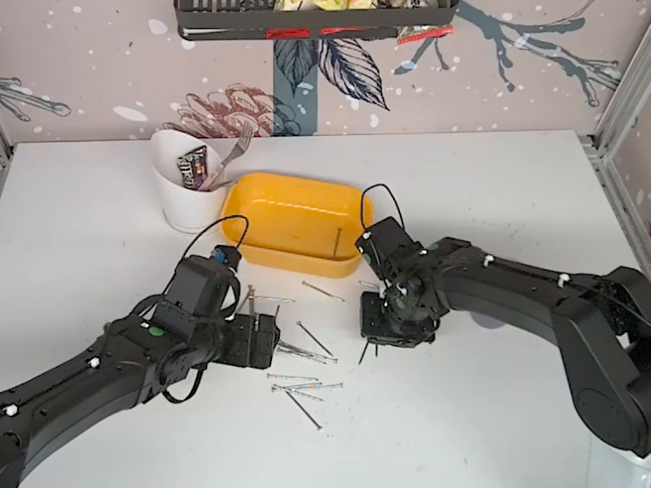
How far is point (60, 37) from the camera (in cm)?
110.7
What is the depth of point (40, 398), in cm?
50.8
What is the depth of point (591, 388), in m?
0.524
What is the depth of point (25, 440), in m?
0.466
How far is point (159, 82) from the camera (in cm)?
120.0
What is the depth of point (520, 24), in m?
1.124
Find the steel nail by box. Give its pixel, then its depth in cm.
(312, 286), 103.4 cm
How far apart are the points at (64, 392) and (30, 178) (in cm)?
77.8
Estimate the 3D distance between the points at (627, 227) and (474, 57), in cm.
40.9
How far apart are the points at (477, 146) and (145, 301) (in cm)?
79.9
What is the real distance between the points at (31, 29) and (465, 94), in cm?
80.9
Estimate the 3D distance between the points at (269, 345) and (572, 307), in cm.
37.8
